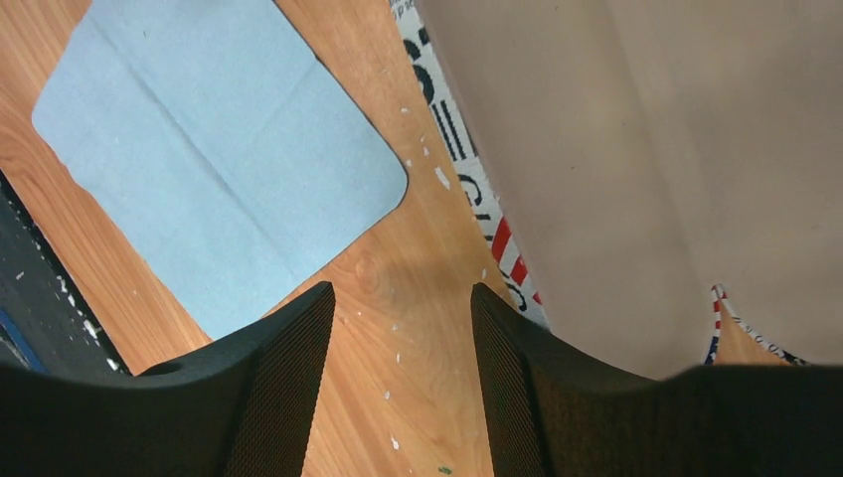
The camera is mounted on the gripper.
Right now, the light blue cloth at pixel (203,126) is 107 mm from the gripper tips.
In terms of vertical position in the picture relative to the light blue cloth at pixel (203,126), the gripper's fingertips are further down.
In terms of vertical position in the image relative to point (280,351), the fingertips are further up.
